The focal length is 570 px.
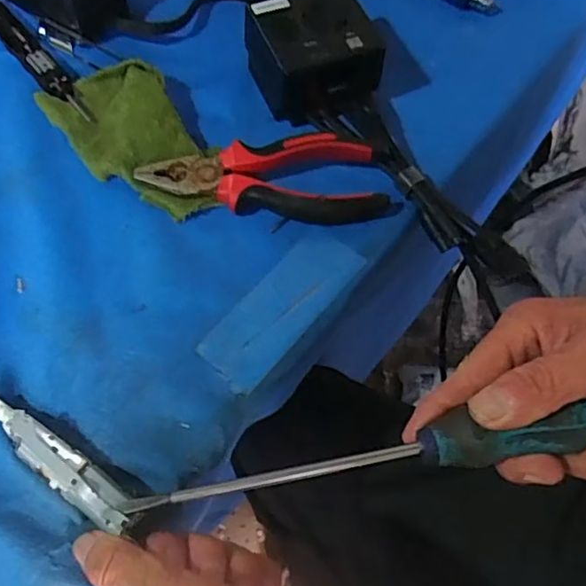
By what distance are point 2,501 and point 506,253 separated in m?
0.83

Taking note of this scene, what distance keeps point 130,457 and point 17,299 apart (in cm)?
12.2

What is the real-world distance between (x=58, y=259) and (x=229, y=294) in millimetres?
110

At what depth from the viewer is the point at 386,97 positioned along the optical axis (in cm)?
42.1

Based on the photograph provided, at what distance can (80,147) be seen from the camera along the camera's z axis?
387mm

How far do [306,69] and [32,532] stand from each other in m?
0.31

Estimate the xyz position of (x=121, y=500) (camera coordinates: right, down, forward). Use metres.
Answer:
(-0.082, 0.100, 0.266)

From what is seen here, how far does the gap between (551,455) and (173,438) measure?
0.18 m

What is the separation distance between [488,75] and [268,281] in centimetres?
24.3

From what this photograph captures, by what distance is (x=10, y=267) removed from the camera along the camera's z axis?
1.118ft

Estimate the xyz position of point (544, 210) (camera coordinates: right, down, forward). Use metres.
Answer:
(0.381, -0.124, 0.918)

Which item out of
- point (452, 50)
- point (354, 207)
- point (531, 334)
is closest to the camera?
point (531, 334)

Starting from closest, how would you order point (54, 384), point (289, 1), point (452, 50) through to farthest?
point (54, 384)
point (289, 1)
point (452, 50)

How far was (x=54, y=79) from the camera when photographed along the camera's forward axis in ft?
1.33

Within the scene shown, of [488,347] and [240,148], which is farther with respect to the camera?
[240,148]

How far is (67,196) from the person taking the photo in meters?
0.37

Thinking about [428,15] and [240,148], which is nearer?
[240,148]

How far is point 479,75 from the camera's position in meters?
0.45

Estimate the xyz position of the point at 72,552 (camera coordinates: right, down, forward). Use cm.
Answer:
(-10.6, 12.5, 26.3)

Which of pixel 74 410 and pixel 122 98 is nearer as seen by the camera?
pixel 74 410

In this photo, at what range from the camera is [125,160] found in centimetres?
36.9

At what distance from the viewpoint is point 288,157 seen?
14.47 inches

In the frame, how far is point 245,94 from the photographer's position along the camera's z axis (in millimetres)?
416
